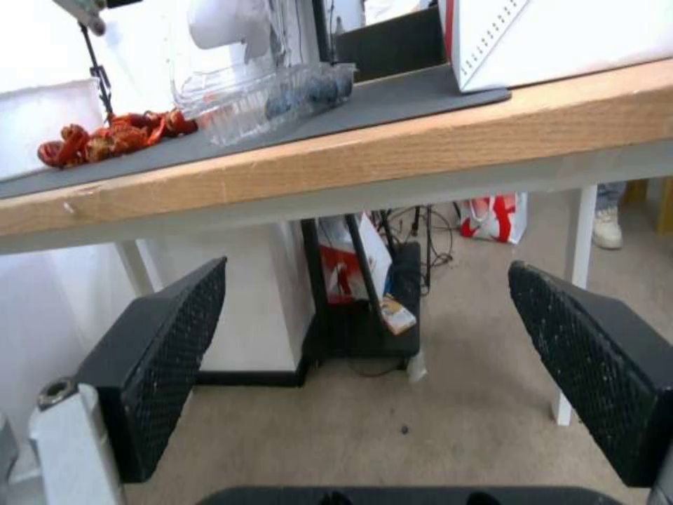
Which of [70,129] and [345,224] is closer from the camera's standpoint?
[70,129]

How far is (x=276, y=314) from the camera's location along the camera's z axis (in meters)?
1.139

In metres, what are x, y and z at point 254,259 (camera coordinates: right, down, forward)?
(-0.264, 0.010, 1.083)

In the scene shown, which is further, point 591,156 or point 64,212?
point 64,212

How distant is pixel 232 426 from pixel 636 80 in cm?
118.8

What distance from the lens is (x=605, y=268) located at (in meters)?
1.403

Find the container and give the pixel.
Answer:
[281,91]

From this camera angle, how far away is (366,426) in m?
1.033

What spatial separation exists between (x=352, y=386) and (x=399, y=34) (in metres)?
0.835

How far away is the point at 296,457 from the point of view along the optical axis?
3.286 ft

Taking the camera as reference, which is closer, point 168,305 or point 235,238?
point 168,305

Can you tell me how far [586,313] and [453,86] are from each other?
0.281m

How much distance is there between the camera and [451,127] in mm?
209

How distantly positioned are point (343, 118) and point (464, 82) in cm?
10.0

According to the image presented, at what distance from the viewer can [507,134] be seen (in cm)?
20.3

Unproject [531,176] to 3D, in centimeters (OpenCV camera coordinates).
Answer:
(12.5, -3.9, 21.8)

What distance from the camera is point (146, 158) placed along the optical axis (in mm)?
370

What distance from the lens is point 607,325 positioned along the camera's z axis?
0.273 ft
